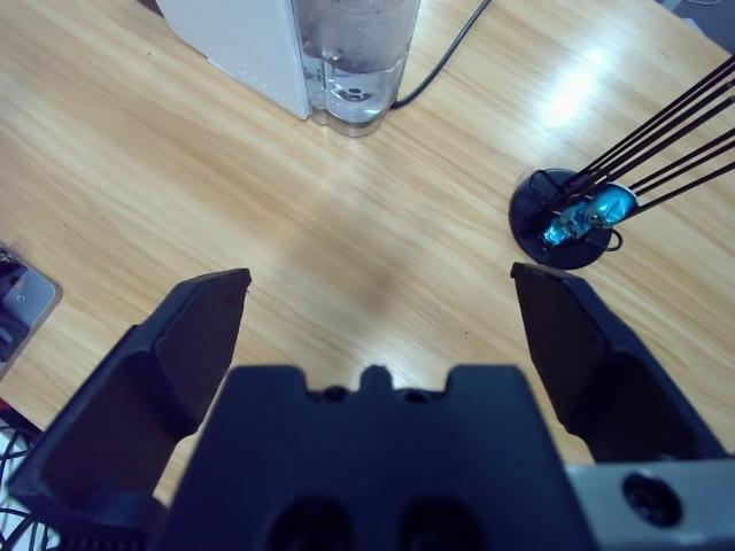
<question>Need depth of the spot at pixel (299, 153) from the camera. Report lengths in cm.</question>
<answer>About 35.3 cm.</answer>
<question>What's the distance to the spot at pixel (509, 175) from the camera position in cm?</question>
<answer>About 36.9 cm.</answer>
<question>How far is the spot at pixel (597, 75) from me, looking through this camera in cm?</question>
<answer>About 39.8 cm.</answer>
